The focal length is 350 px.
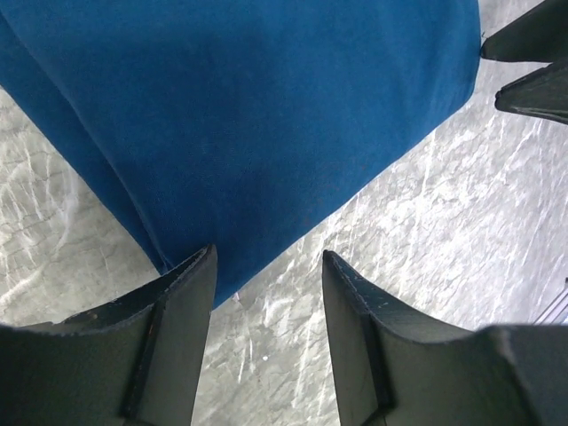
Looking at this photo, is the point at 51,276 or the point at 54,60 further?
the point at 51,276

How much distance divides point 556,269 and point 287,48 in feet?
2.051

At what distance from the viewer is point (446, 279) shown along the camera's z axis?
0.356 m

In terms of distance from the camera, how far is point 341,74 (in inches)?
7.23

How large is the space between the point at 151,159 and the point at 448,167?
26.8 cm

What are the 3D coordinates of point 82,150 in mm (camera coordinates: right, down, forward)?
(-82, -26, 140)

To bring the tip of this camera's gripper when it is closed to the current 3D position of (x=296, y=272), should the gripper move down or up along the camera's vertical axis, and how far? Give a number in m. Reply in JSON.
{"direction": "down", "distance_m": 0.020}

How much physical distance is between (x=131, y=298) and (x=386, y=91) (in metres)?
0.178

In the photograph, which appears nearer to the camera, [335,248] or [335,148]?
[335,148]

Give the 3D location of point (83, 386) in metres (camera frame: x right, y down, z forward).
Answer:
(-0.033, 0.028, 0.057)

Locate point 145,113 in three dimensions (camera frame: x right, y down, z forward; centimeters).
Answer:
(-5.6, -4.1, 13.9)

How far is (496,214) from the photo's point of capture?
0.391 meters

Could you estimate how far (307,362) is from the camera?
0.854 ft

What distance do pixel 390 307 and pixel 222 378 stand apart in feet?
0.547

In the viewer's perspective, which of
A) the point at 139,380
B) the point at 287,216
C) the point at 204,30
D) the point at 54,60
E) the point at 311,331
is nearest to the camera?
the point at 139,380

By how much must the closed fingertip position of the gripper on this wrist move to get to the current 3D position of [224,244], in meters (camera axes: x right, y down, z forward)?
(-0.022, -0.004, 0.016)

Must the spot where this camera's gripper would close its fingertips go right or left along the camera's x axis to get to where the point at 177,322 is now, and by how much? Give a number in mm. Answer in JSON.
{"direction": "left", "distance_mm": 23}

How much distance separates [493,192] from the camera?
375 millimetres

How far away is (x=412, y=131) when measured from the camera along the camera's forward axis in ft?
0.730

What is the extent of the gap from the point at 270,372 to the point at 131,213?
5.97 inches

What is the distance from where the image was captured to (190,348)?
0.109 metres

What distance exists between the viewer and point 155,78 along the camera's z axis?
0.458 ft

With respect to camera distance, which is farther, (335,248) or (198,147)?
(335,248)

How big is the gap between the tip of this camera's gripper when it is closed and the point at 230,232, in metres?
0.027

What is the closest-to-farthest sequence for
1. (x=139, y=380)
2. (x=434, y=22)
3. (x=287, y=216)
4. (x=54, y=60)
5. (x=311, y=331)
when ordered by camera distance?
1. (x=139, y=380)
2. (x=54, y=60)
3. (x=287, y=216)
4. (x=434, y=22)
5. (x=311, y=331)

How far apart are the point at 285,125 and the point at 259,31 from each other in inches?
1.71

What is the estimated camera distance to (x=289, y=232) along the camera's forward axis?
0.188 meters
